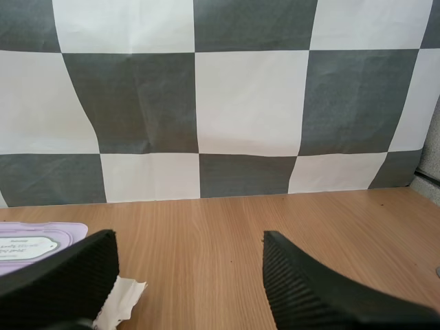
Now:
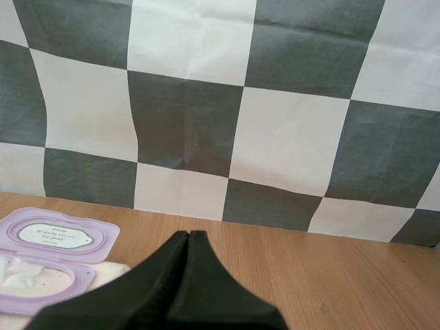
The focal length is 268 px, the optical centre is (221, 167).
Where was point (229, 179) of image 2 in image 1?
[200, 154]
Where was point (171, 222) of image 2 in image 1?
[148, 209]
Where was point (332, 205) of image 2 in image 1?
[307, 162]
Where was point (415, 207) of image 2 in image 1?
[387, 151]
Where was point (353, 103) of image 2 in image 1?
[313, 53]
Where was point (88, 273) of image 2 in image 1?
hidden
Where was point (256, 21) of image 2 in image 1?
out of view
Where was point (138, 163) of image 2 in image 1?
[101, 155]
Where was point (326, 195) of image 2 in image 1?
[299, 154]
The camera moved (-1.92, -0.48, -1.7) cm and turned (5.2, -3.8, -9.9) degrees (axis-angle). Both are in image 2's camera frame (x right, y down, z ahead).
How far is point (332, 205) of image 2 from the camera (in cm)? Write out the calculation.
In image 1: (307, 162)
Lens distortion: small
With the camera's turn undone = (307, 162) rotated by (-5.2, 3.8, 9.9) degrees = (325, 203)
Parallax in x = 325 - 332 = -7 px, too small to triangulate
Depth ≈ 45.3 cm
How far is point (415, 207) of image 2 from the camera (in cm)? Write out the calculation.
In image 1: (387, 151)
Lens distortion: small
With the camera's turn undone = (387, 151) rotated by (-5.2, 3.8, 9.9) degrees = (411, 207)
Parallax in x = 411 - 415 = -4 px, too small to triangulate
Depth ≈ 44.9 cm
